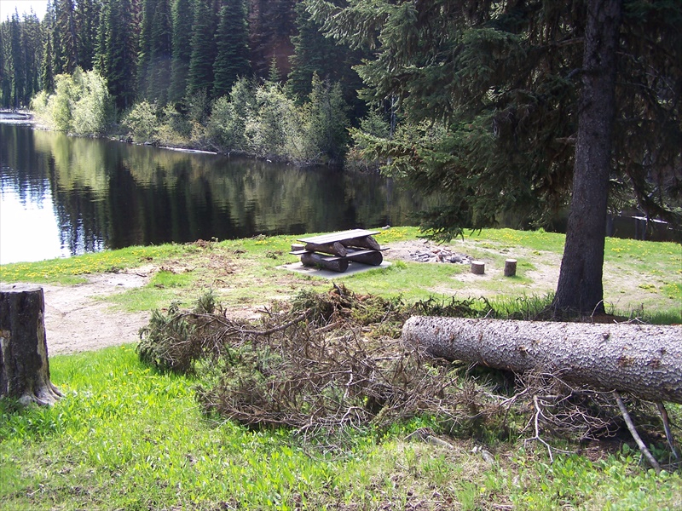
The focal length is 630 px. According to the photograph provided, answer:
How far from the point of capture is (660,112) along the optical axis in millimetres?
8859

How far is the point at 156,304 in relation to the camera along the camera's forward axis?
12.0 meters

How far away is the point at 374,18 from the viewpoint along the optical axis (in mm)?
9305

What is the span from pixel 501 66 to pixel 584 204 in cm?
220

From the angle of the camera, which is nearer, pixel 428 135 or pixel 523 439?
pixel 523 439

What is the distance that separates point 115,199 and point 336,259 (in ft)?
83.6

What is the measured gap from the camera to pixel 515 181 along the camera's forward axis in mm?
8469

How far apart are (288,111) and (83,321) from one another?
49462mm

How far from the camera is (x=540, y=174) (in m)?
8.95

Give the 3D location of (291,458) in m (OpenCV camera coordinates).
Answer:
(-0.38, 1.57, 4.83)

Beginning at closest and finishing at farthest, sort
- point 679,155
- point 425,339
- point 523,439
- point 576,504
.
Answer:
point 576,504, point 523,439, point 425,339, point 679,155

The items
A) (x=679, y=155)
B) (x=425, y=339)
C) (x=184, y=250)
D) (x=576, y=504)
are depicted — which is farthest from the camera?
(x=184, y=250)

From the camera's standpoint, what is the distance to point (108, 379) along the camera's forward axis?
22.7 ft

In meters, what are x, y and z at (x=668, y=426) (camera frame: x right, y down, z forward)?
(2.43, 1.27, 4.64)

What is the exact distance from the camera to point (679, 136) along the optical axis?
866 centimetres

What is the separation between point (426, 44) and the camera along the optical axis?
9.25 metres

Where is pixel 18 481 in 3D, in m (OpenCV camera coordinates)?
(-2.32, 1.63, 4.49)

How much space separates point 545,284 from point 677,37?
7.14 m

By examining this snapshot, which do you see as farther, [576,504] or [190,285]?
[190,285]

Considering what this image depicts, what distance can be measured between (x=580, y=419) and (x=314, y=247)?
412 inches

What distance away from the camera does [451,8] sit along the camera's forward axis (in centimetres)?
904

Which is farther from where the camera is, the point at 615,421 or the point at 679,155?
the point at 679,155

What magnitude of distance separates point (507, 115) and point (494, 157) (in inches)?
22.5
